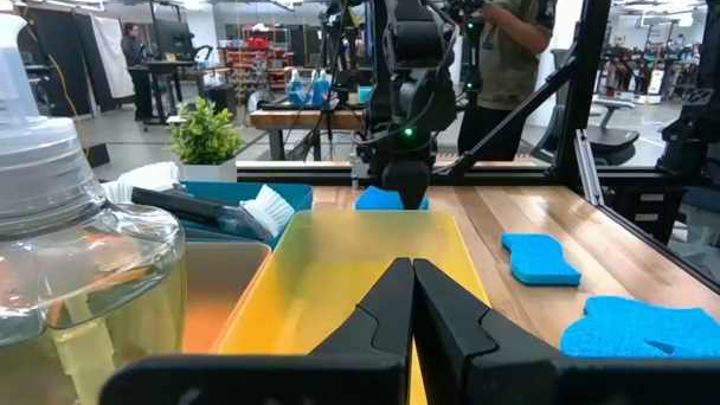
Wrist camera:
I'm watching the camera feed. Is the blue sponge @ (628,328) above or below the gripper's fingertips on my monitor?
Below
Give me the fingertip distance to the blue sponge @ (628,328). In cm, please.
About 33.9 cm
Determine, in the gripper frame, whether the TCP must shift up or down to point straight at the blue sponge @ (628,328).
Down
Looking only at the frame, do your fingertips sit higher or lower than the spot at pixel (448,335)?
Higher
